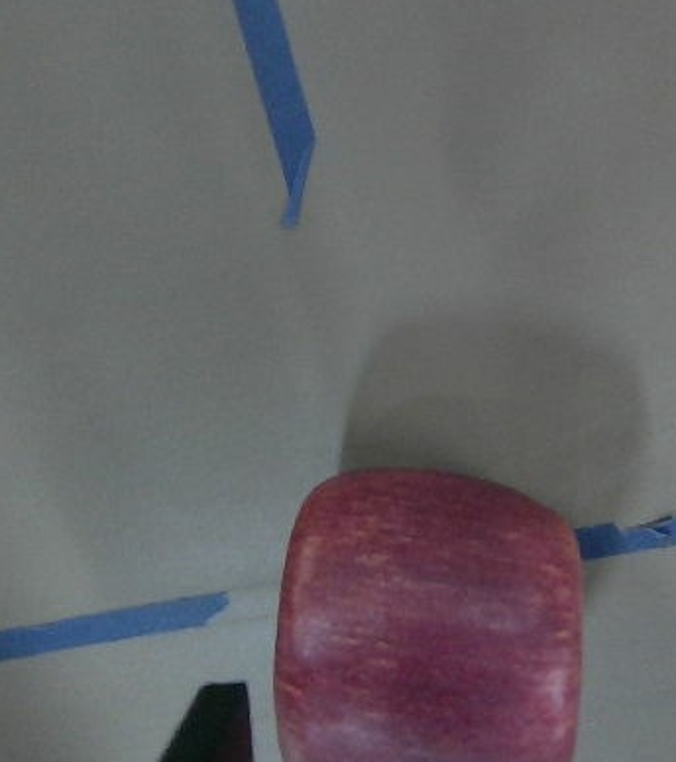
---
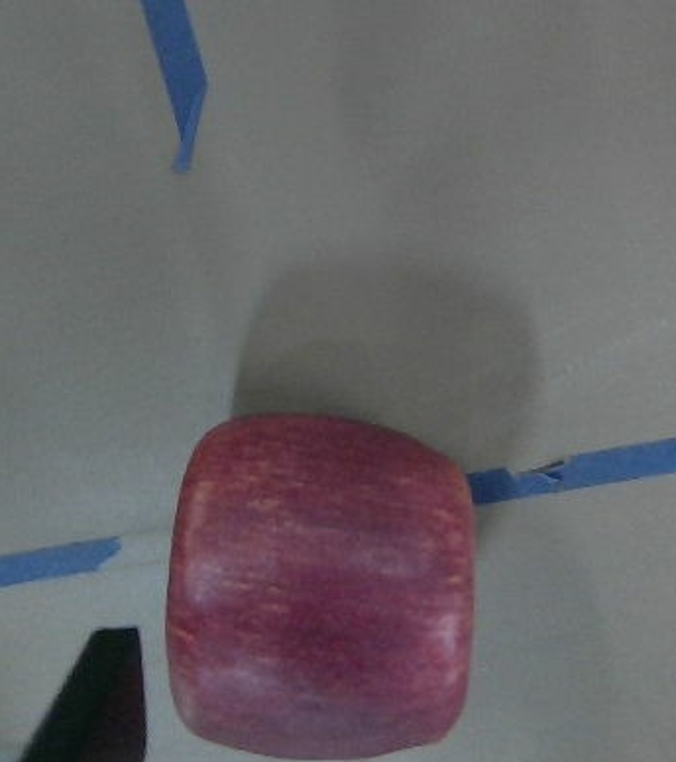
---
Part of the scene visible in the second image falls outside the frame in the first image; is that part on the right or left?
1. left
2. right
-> 2
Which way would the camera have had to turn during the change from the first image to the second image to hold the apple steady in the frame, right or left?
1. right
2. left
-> 2
